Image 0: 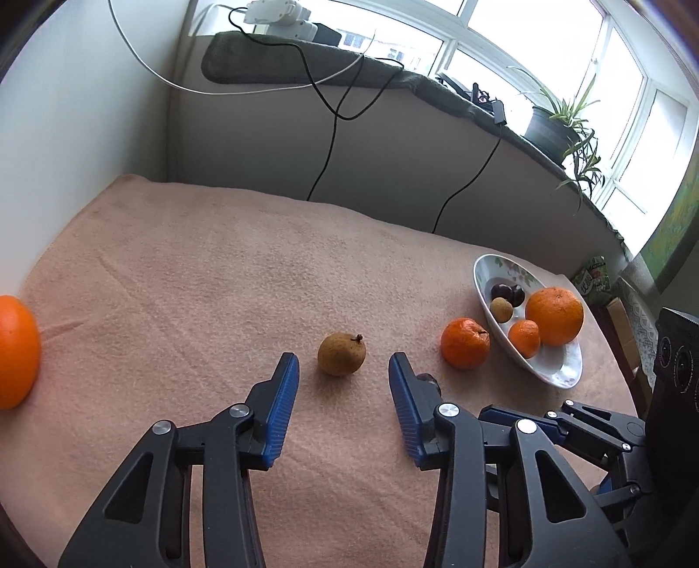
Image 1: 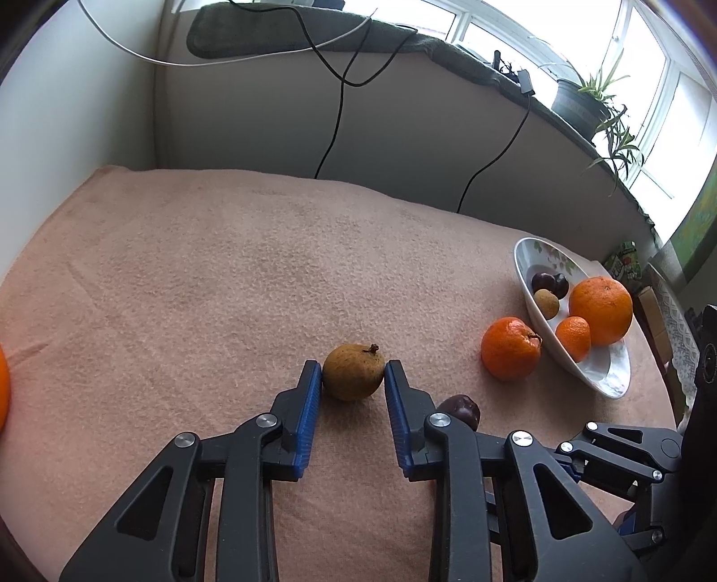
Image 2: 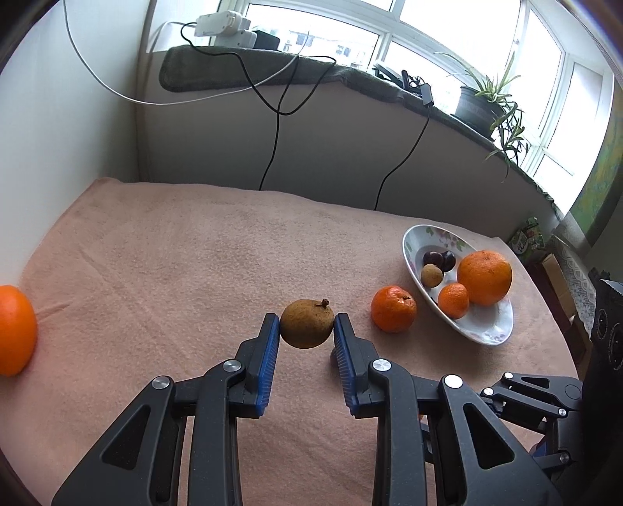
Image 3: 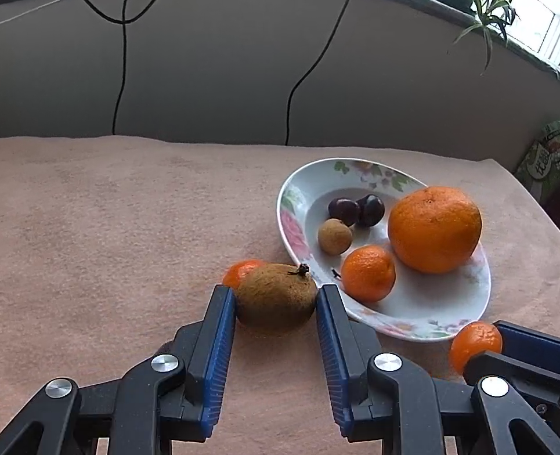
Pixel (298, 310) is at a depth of 118 millimeters.
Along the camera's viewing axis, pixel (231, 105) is 456 millimeters out.
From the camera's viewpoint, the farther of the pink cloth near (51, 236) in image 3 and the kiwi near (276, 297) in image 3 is the pink cloth.
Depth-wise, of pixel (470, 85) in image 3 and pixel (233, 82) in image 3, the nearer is pixel (233, 82) in image 3.
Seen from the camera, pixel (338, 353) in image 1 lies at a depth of 119 millimeters.
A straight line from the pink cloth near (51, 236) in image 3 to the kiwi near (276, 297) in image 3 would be 185 millimeters long.
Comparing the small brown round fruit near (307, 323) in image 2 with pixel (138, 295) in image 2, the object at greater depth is pixel (138, 295) in image 2.
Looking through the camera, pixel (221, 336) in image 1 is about 126 millimeters away.
